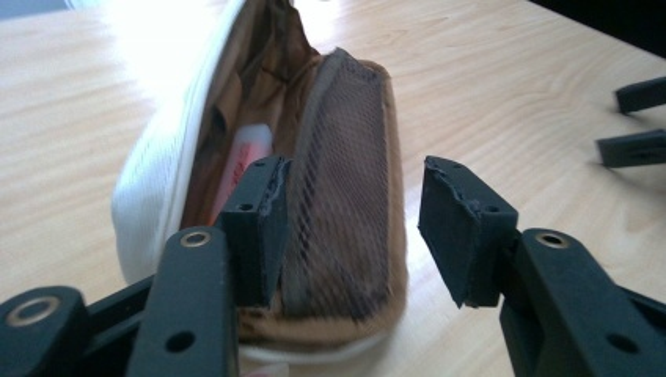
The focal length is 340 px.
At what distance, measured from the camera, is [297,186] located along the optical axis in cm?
16.6

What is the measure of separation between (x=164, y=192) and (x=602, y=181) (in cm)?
30.3

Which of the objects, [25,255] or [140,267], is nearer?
[140,267]

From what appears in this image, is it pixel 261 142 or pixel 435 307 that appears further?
pixel 261 142

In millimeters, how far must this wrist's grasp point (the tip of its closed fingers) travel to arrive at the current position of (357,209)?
56

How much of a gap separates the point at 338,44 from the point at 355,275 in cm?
28.8

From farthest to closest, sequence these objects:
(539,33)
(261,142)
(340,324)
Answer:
(539,33)
(261,142)
(340,324)

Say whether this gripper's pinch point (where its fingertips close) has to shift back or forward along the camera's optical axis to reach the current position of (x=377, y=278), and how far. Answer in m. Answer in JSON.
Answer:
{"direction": "forward", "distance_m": 0.038}

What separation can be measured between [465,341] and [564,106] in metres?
0.261

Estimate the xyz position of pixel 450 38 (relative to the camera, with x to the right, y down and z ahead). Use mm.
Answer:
(134, -173, 390)

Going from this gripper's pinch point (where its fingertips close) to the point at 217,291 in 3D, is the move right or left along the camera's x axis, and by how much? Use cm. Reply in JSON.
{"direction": "left", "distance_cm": 3.0}

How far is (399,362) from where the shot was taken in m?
0.168

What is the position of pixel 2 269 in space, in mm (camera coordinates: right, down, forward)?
(-178, 43, 183)

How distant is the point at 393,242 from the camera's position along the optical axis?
164 mm

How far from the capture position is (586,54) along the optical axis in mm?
391

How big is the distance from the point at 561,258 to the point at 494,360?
133mm

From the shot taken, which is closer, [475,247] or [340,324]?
[475,247]

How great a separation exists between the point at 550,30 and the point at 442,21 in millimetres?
138

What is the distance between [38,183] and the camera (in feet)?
0.723

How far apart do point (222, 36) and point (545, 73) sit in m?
0.362

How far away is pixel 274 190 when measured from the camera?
0.093m

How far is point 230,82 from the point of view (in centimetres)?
13.4

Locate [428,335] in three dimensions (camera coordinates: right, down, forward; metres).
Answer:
(0.049, 0.076, 0.177)

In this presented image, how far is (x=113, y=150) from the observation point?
24.4 centimetres

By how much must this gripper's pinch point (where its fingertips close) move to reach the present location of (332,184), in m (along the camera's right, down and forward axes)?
(-0.010, -0.004, 0.060)

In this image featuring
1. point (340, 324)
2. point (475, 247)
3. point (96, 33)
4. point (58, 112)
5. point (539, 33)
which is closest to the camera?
point (475, 247)

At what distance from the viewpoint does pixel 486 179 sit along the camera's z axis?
0.251 metres
